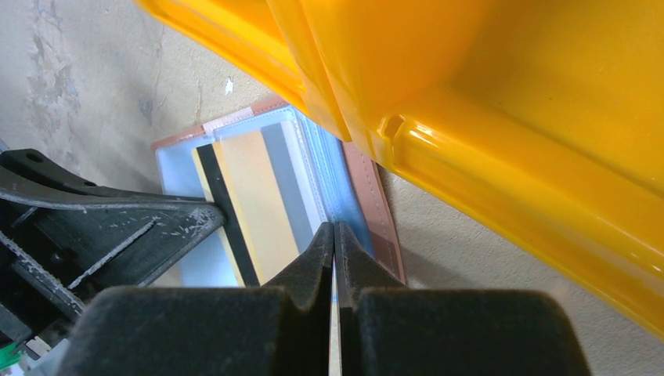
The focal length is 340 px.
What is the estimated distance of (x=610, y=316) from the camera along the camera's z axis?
0.359 ft

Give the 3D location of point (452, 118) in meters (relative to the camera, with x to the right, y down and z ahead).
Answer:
(0.028, -0.018, 0.082)

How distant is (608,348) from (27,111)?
1.591 ft

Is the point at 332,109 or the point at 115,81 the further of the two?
the point at 115,81

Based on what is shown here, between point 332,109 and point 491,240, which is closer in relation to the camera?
point 332,109

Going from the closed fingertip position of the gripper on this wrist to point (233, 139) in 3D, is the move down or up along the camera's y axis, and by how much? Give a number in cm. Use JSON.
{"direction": "up", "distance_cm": 4.3}

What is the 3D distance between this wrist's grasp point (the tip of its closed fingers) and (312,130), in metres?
0.043

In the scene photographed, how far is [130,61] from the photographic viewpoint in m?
0.217

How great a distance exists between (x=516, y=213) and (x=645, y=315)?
1.35 inches

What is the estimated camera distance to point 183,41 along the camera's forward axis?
0.602 ft

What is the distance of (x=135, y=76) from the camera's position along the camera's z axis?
21.8 centimetres

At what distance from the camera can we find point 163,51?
0.641 feet

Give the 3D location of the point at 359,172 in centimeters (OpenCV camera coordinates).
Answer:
(0.8, -0.9, 13.9)

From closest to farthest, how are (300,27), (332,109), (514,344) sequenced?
(514,344) → (300,27) → (332,109)

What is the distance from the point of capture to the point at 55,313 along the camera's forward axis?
16.5cm

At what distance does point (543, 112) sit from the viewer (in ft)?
0.335

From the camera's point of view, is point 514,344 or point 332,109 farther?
point 332,109

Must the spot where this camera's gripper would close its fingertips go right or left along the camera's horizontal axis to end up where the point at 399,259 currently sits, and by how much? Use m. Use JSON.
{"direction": "right", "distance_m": 0.028}

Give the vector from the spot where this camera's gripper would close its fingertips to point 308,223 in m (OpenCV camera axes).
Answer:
(-0.012, -0.001, 0.011)

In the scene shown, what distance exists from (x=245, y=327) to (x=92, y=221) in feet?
0.602

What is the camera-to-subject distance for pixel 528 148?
0.078m

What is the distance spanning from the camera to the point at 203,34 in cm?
12.5

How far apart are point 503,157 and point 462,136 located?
1.0 centimetres

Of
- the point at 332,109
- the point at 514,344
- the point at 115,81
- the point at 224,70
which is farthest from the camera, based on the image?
the point at 115,81

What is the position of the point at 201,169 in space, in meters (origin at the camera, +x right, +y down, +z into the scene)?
(-0.079, -0.014, 0.195)

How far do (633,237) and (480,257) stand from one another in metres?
0.065
